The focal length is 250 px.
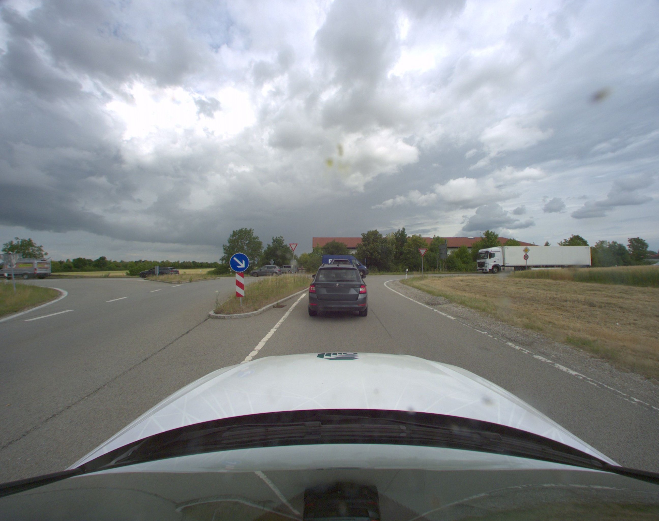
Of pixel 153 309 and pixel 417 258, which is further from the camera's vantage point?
pixel 417 258

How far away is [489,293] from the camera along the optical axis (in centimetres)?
1234

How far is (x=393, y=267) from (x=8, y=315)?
155 feet

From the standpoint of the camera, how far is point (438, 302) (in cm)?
997

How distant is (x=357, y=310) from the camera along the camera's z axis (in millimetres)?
6153

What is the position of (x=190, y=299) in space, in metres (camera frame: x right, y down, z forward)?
(-6.16, 1.71, 10.56)

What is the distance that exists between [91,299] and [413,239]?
45.7m

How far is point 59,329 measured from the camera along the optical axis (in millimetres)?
5919

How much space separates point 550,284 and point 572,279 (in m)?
3.81

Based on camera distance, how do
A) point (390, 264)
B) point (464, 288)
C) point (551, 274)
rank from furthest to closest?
point (390, 264) > point (551, 274) > point (464, 288)

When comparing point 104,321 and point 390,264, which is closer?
point 104,321

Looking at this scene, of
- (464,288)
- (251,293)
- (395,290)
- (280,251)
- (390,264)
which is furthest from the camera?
(280,251)

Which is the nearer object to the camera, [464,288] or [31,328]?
[31,328]

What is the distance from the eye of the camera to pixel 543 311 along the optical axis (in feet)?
26.2

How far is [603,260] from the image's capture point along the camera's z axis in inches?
1945

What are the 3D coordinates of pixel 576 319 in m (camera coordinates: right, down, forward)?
(6.74, 1.66, 6.86)

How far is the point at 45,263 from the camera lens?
105ft

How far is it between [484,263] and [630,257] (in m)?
44.5

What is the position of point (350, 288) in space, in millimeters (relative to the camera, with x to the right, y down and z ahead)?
(420, 748, 6270)

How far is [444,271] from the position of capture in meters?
40.1

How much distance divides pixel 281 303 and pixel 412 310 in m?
4.50

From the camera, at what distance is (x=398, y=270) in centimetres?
4629

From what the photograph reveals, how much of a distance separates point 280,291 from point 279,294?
82cm
